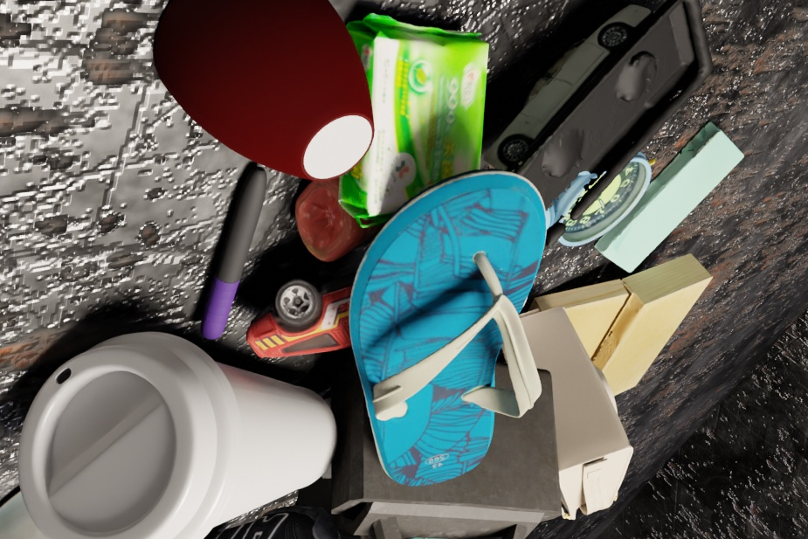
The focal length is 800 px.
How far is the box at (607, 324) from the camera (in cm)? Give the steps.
Edges: (693, 255), (593, 363)
Physical size parallel to the image plane ≈ 18.9 cm
Size in pixels = sqrt((693 - 593)^2 + (363 - 255)^2) = 147 px
Depth = focal length * physical size / size in pixels = 800 * 18.9 / 147 = 102.9 cm
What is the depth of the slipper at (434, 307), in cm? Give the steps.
Edges: (486, 171), (400, 485)
Physical size parallel to the image plane ≈ 20.6 cm
Size in pixels = sqrt((486 - 400)^2 + (485 - 171)^2) = 326 px
Depth = focal length * physical size / size in pixels = 800 * 20.6 / 326 = 50.6 cm
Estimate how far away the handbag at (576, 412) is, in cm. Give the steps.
Edges: (559, 306), (602, 510)
Physical size parallel to the image plane ≈ 22.4 cm
Size in pixels = sqrt((602 - 559)^2 + (510 - 306)^2) = 208 px
Depth = focal length * physical size / size in pixels = 800 * 22.4 / 208 = 86.2 cm
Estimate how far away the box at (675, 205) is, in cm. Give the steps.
Edges: (727, 137), (610, 261)
Physical size parallel to the image plane ≈ 19.6 cm
Size in pixels = sqrt((727 - 610)^2 + (261 - 137)^2) = 170 px
Depth = focal length * physical size / size in pixels = 800 * 19.6 / 170 = 92.2 cm
